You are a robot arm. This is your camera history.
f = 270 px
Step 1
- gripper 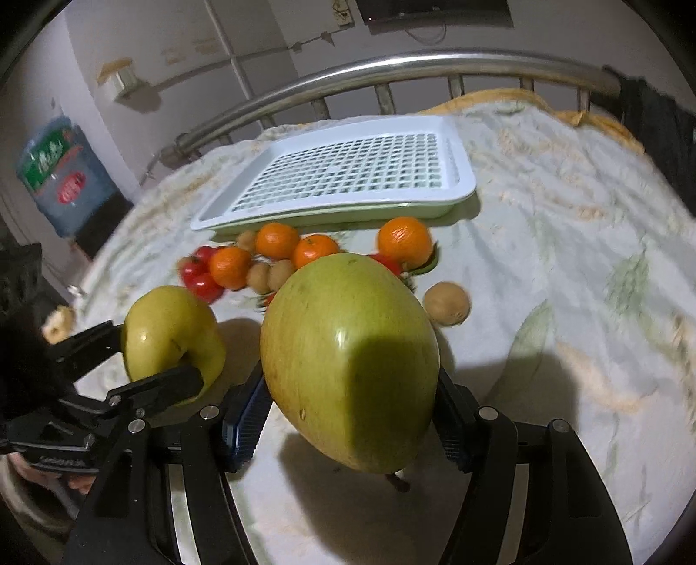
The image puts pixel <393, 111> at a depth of 0.434 meters.
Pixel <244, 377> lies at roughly 0.164 meters from the camera.
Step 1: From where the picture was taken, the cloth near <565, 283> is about 0.136 meters away.
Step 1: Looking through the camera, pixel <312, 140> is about 0.399 meters away.
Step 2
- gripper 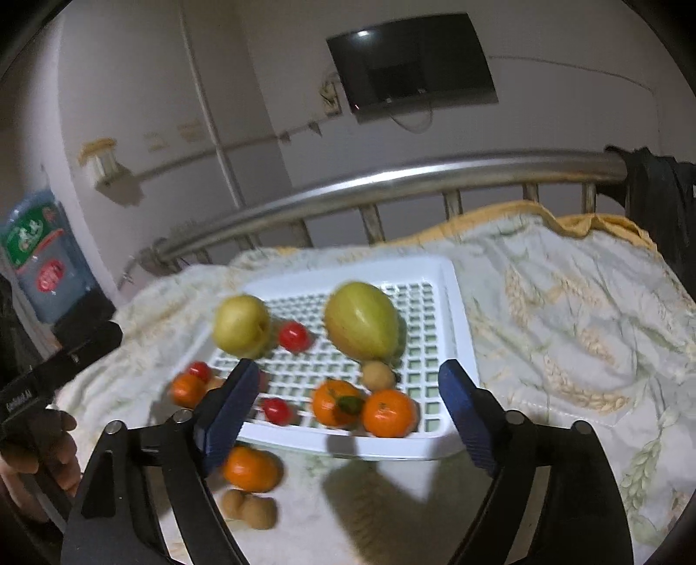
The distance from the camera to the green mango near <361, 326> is 0.215 meters.
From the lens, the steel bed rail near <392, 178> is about 0.390 meters away.
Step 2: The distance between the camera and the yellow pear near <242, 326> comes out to 0.261 meters.
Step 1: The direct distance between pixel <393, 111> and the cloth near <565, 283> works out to 0.461 meters.
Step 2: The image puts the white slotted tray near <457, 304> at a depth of 0.241 meters.
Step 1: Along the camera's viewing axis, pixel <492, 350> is 0.129 meters out.
